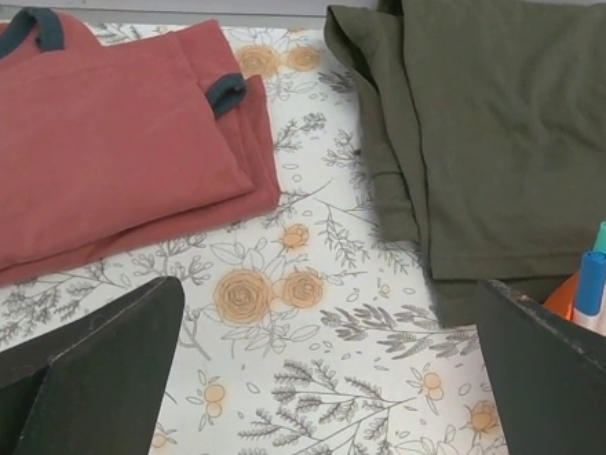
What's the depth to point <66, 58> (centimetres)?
41.8
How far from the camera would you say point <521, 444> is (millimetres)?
113
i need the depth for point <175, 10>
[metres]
0.501
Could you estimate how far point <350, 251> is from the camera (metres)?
0.382
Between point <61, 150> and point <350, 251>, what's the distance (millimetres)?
214
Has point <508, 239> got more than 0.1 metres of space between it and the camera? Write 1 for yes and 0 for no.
1
